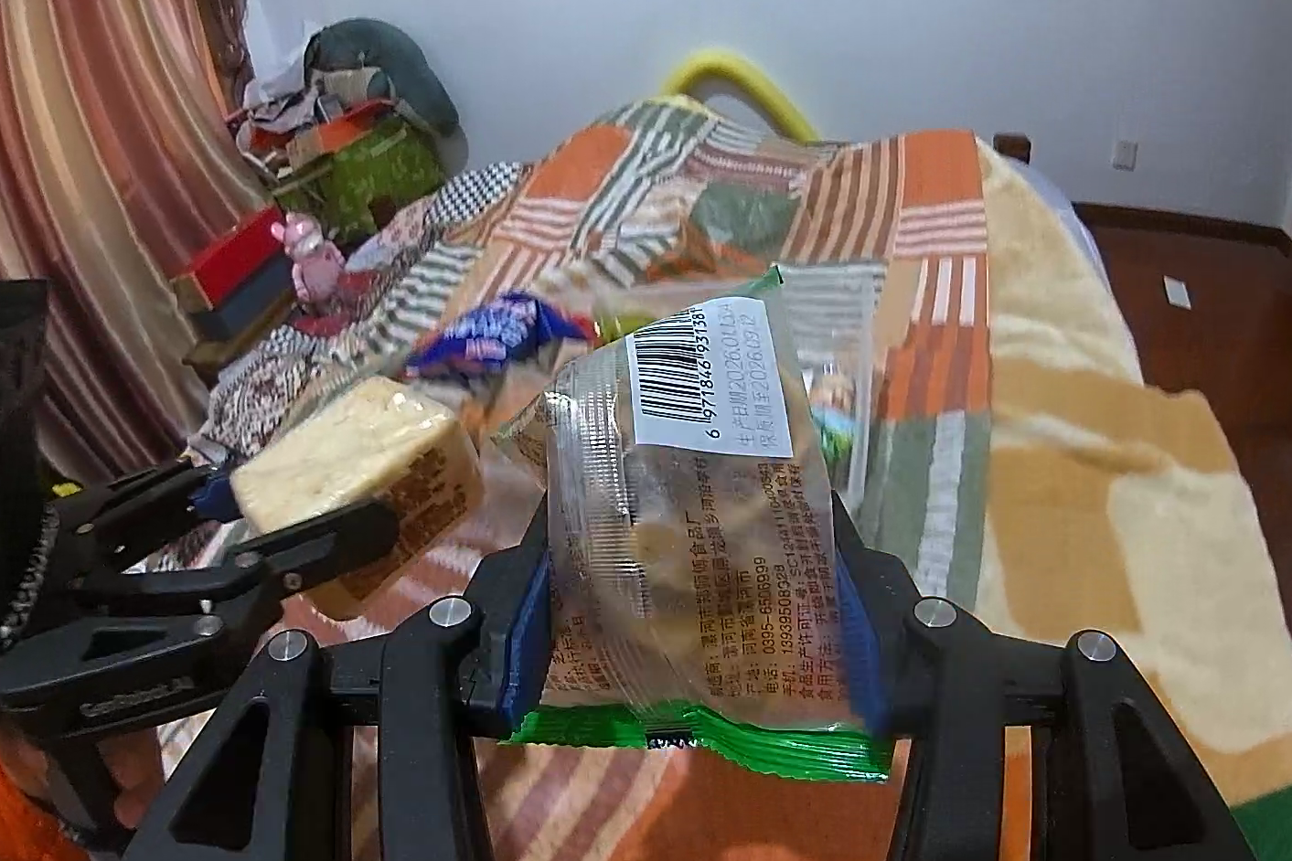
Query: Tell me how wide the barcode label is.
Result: Roughly 2.7 cm
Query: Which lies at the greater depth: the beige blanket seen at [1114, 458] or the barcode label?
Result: The beige blanket
